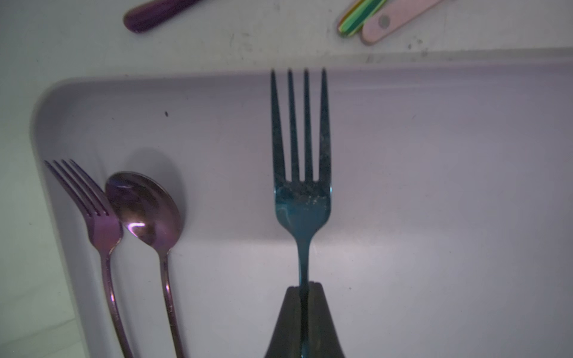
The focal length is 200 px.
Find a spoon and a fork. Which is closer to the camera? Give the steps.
Spoon: pixel (144, 206), depth: about 11.8 cm
Fork: pixel (301, 198), depth: about 8.5 cm
Comparison: 8.5 < 11.8
Closer to the camera: fork
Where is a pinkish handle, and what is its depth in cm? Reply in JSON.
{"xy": [140, 15], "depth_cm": 11.1}
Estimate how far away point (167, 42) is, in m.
0.115
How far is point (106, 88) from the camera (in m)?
0.119
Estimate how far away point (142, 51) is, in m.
0.116
